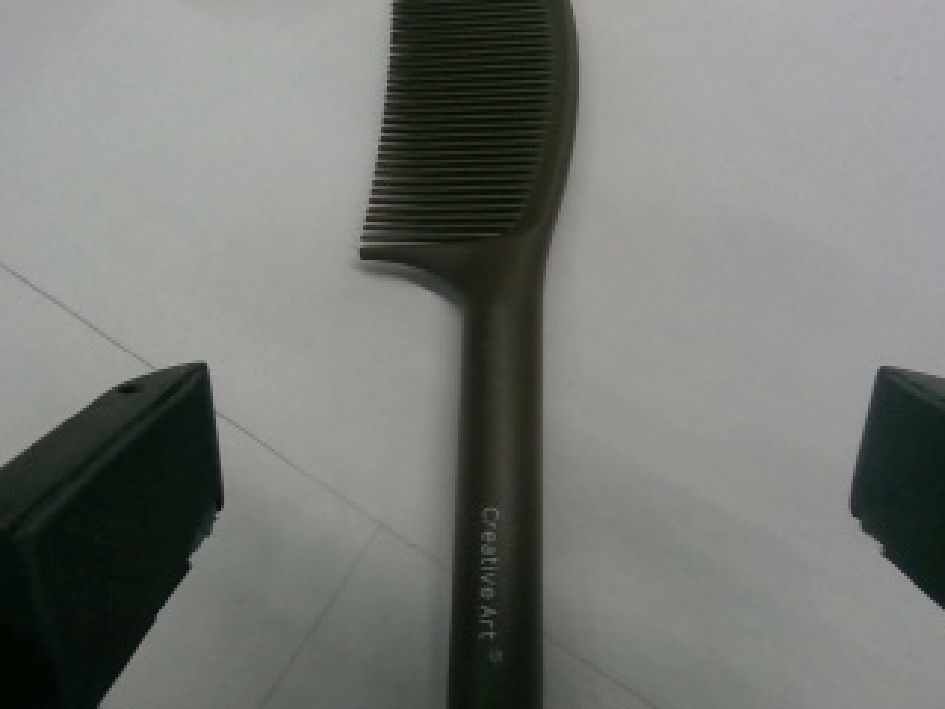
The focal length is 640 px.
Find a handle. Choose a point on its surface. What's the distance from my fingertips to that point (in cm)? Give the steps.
Where the fingertips would meet: pixel (525, 391), depth ≈ 11.2 cm
Handle: pixel (494, 627), depth ≈ 12.3 cm
Forward = object depth − fingertip depth = 12.3 − 11.2 = 1.1 cm
Right of the fingertips ≈ -0.5 cm
Down from the fingertips ≈ 4.6 cm
Straight-line distance = √(forward² + right² + down²) = √(1.1² + (-0.5)² + 4.6²) = 4.8 cm
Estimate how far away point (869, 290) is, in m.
0.159
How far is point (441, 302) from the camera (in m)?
0.161
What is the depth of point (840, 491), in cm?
14.7
